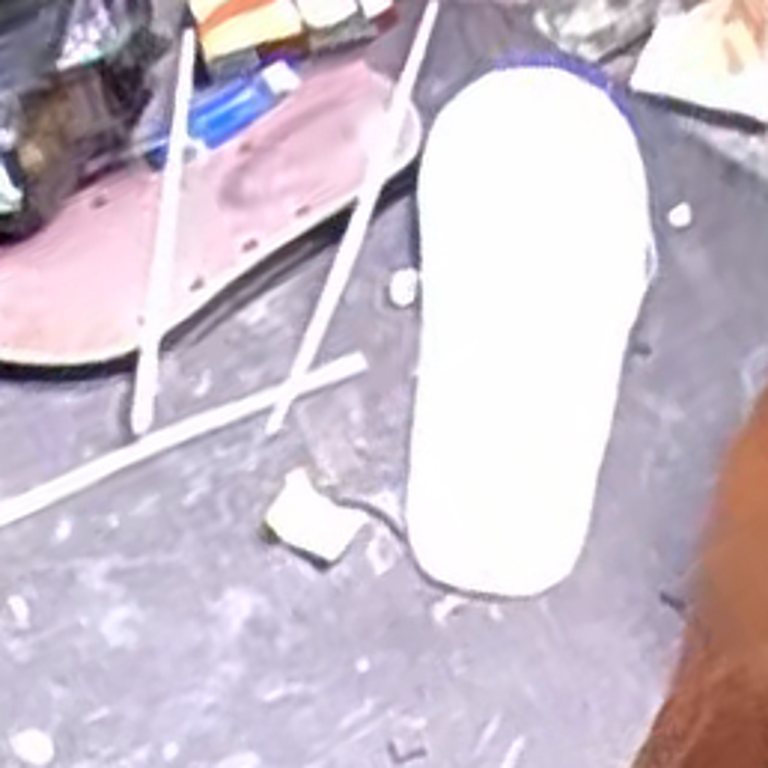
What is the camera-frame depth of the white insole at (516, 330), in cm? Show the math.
Opposite edges: (544, 61), (520, 600)
Real span across the line of sight ≈ 24.2 cm
Span in pixels = √((544 - 520)² + (600 - 61)²) = 540 px
Focal length ≈ 1950 px
Depth = focal length × real span / span in pixels = 1950 × 24.2 / 540 = 87.4 cm
